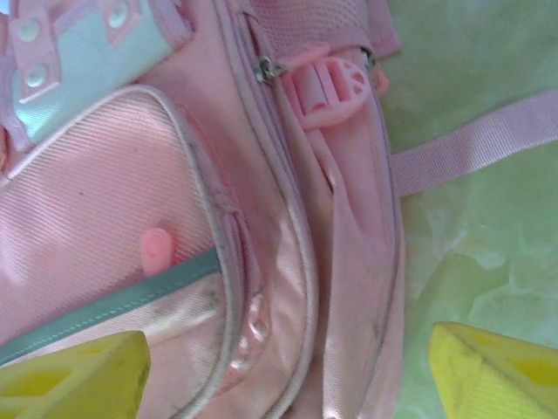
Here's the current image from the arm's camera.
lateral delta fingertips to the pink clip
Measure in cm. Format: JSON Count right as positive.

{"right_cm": 2.3}

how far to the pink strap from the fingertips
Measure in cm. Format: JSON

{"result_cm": 15.9}

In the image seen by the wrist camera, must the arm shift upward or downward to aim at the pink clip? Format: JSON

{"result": "up"}

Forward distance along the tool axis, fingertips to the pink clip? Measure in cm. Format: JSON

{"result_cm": 9.7}

